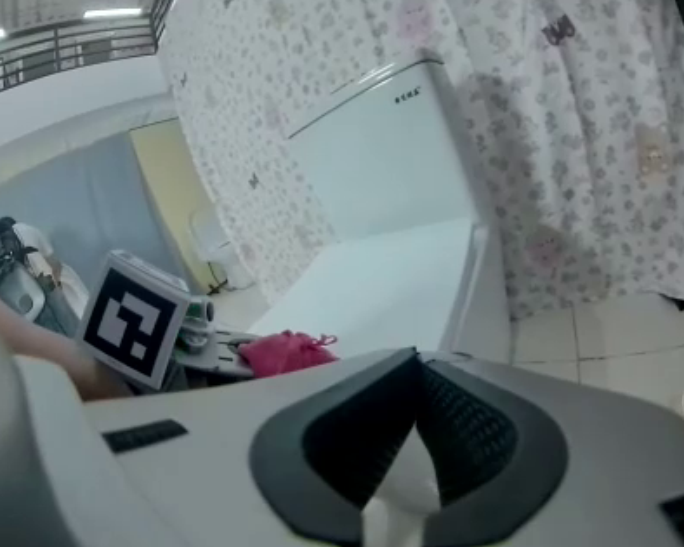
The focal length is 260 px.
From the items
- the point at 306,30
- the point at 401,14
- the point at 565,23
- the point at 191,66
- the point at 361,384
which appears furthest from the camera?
the point at 191,66

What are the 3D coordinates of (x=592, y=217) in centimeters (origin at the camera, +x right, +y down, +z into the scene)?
(57.4, -10.7, 41.8)

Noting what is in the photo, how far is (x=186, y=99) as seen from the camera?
1.17 meters

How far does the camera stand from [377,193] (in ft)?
1.57

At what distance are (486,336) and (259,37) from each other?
1.10 m

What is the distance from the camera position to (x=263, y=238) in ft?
4.20

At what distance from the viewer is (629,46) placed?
182mm

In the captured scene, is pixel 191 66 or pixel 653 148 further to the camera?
pixel 191 66

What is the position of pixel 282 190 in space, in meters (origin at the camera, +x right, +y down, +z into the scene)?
(-0.243, -0.316, 1.013)

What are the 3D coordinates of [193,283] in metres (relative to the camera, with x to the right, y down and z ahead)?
(-1.470, 0.138, 2.608)

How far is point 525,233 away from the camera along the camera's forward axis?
53.2cm

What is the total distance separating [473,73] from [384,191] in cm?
34.2

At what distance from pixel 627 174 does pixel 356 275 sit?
0.64 meters

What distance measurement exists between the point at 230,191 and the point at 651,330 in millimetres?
1661

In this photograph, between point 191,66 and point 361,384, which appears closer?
point 361,384

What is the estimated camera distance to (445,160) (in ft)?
1.21

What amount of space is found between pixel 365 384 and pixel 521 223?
627 mm

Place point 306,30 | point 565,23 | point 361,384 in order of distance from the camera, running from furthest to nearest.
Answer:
point 306,30 > point 565,23 > point 361,384

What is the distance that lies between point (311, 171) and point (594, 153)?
64.5 centimetres

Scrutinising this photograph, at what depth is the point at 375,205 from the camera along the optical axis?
0.50 metres

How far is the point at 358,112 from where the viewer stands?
0.41m

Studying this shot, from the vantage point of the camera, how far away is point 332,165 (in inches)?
20.04

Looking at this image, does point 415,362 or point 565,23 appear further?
point 565,23
